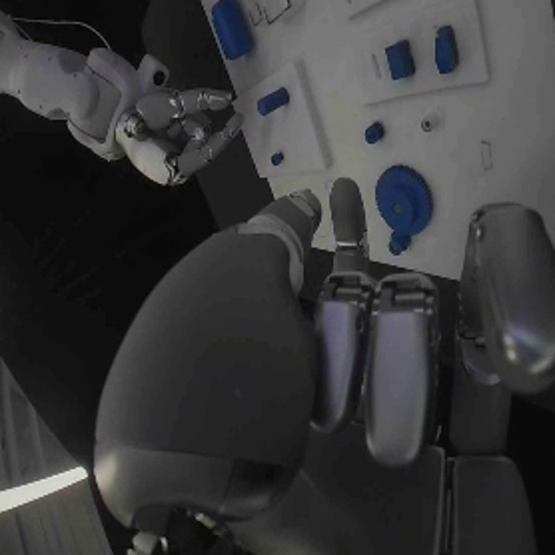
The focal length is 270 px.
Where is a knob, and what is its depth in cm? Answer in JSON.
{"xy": [402, 202], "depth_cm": 24.4}
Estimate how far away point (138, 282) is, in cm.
106.4
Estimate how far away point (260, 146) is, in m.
0.372
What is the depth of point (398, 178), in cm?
24.4
